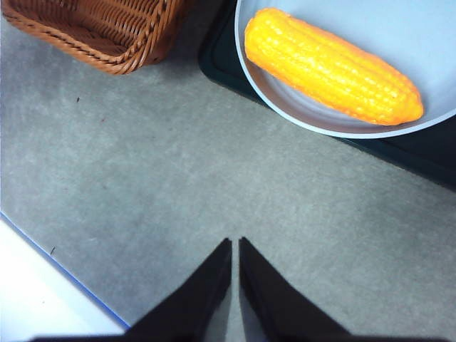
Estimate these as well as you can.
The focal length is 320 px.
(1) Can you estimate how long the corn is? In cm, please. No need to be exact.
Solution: Roughly 13 cm
